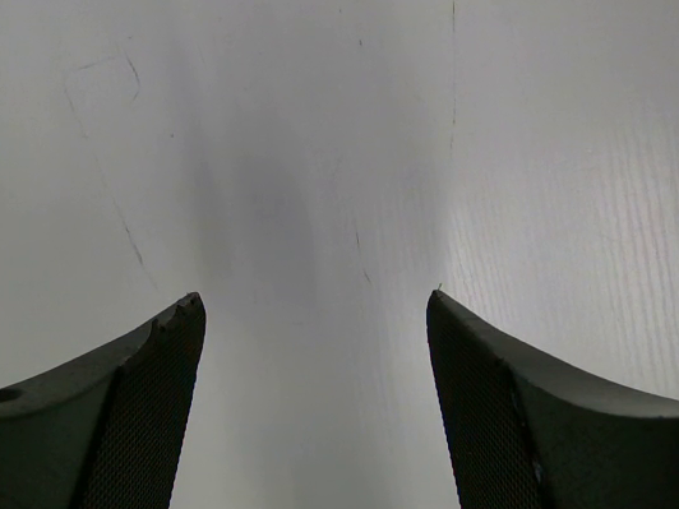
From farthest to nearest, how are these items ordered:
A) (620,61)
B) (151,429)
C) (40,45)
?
(40,45) → (620,61) → (151,429)

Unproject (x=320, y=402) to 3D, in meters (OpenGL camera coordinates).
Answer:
(-0.010, -0.080, -0.273)

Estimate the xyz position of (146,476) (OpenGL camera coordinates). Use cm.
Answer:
(-3.9, -4.5, -10.0)

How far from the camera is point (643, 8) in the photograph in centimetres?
22.2

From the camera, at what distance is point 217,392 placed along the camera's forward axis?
280mm

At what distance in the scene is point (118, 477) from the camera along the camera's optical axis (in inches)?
3.40

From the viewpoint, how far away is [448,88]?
0.238 metres

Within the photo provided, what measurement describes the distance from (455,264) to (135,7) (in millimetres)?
210

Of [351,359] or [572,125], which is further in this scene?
[351,359]

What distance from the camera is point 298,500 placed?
28.6 centimetres

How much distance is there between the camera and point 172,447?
0.388 feet

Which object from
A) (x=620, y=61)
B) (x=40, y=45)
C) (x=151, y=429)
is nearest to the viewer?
(x=151, y=429)

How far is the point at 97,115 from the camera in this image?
262 mm

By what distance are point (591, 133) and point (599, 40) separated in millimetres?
41

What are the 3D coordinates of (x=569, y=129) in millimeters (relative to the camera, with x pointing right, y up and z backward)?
(107, 59, -234)

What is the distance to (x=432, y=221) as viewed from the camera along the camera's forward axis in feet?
0.818

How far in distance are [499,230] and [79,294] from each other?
9.16 inches

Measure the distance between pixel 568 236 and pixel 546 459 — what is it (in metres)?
0.190

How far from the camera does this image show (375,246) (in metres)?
0.255

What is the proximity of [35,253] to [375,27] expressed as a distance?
0.742ft

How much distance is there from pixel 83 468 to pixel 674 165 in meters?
0.258
